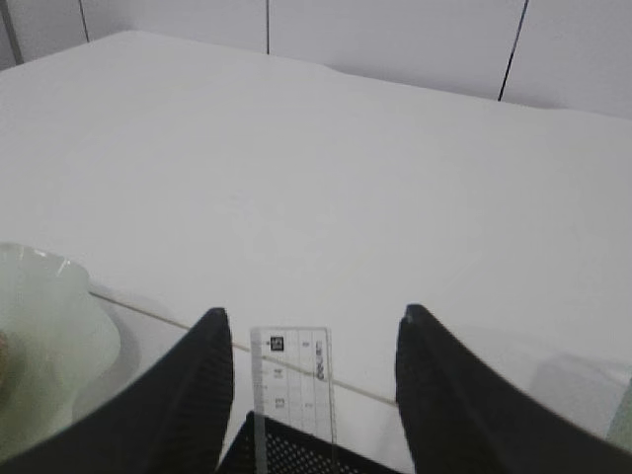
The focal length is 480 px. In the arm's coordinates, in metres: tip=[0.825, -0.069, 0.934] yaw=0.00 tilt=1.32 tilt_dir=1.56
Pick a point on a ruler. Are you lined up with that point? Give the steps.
Ruler: at (292, 387)
Spot straight below the gripper: (301, 454)
Error right in the image: about -0.004 m
Error up in the image: about 0.015 m
Image right, in the arm's axes = (cos(yaw), sin(yaw)) = (cos(0.00), sin(0.00)) = (1.000, 0.000)
Image up, in the arm's axes = (-sin(yaw), cos(yaw)) = (0.000, 1.000)
Move = error right * image right + error up * image up = -0.004 * (1.000, 0.000) + 0.015 * (0.000, 1.000) = (-0.004, 0.015) m
Goal = tip + move = (0.825, -0.069) + (-0.004, 0.015) = (0.821, -0.054) m
Length of the move = sqrt((-0.004)^2 + 0.015^2) = 0.016 m
Lined up (within 0.02 m)? 0.016 < 0.02, so yes
